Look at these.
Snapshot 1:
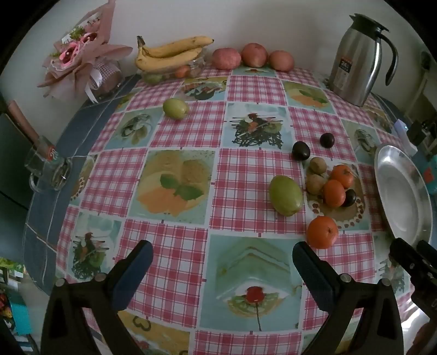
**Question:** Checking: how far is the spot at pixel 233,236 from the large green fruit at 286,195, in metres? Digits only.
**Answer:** 0.077

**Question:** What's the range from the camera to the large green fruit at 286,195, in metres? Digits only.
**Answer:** 0.178

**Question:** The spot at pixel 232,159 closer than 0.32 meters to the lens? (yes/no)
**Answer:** Yes.

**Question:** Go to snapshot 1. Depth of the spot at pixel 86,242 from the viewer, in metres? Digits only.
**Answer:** 0.195

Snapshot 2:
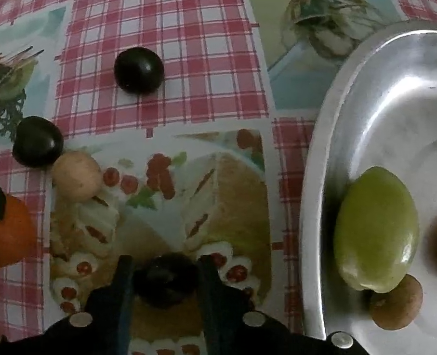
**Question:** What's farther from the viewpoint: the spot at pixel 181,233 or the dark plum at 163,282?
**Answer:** spot at pixel 181,233

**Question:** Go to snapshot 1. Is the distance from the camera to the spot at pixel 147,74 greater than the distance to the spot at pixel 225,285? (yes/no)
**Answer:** Yes.

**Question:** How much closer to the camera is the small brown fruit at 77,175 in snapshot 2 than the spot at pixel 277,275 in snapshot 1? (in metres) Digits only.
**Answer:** 0.043

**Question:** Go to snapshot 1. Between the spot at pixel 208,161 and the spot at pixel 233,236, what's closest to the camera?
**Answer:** spot at pixel 233,236

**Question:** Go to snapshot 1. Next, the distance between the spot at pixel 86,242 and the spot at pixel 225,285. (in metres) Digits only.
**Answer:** 0.222

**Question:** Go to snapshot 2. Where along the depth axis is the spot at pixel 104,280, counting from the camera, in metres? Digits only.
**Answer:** 0.130

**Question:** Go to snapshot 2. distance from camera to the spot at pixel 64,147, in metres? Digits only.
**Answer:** 0.147

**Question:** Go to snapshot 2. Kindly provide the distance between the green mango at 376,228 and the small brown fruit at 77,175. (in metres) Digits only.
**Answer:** 0.129

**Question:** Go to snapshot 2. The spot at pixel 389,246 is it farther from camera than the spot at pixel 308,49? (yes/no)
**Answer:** No.

